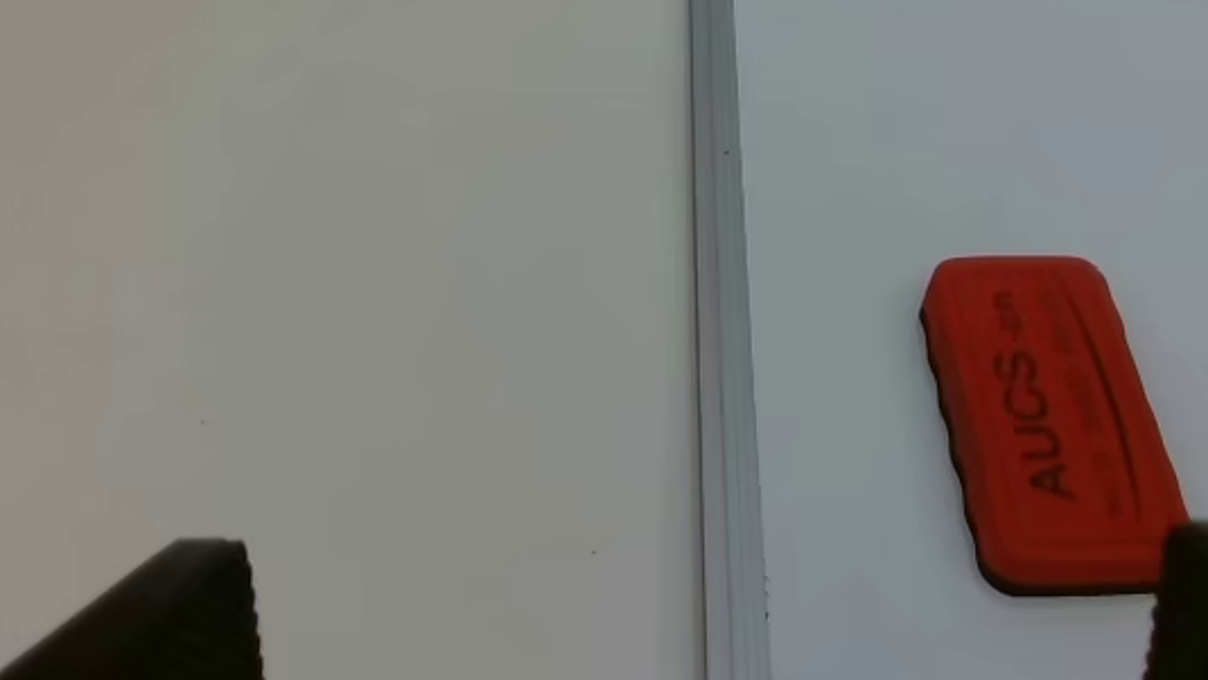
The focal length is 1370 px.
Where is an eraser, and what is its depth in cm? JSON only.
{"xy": [1071, 491], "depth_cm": 39.4}
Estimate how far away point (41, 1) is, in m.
0.538
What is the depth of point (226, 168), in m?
0.488
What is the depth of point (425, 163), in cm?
49.5
